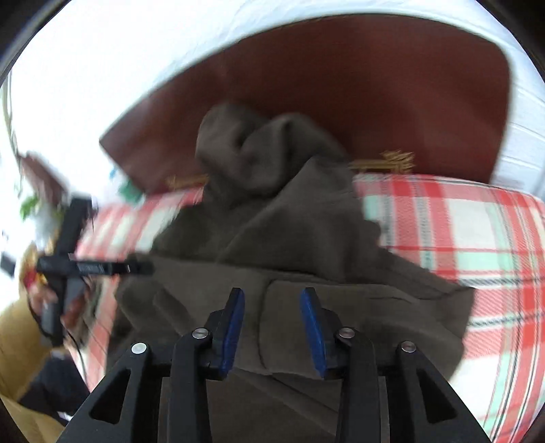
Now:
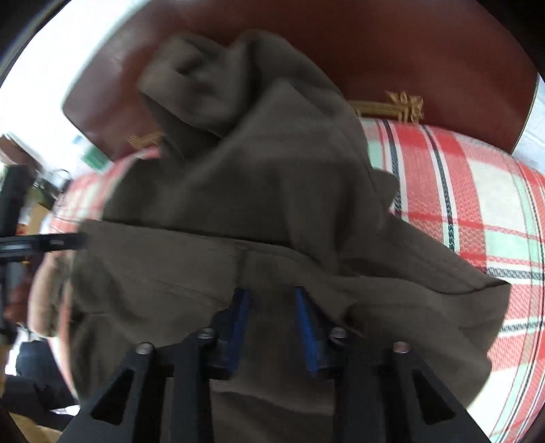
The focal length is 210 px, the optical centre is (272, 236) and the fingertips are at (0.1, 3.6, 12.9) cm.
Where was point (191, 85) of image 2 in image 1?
[244, 156]
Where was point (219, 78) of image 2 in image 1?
[265, 152]
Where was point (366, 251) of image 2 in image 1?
[364, 274]
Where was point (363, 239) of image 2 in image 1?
[363, 265]
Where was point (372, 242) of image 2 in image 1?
[368, 268]
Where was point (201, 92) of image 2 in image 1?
[251, 162]
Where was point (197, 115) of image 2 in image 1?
[248, 180]
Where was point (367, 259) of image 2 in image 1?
[366, 278]
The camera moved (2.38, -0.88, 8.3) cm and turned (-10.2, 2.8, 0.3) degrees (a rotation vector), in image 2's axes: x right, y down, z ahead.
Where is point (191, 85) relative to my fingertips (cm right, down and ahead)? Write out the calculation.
Match in image 1: (244, 156)
Lens distortion: too large to triangulate
Depth by eye ≈ 11.8 cm
Right of the camera ≈ -6.1 cm
Down from the camera ≈ -11.2 cm
From the fingertips = (right, down, depth) − fingertips = (-6.1, -11.2, 11.8) − (0.1, 3.6, 12.9) = (-6.2, -14.8, -1.1) cm
Between the fingers? no
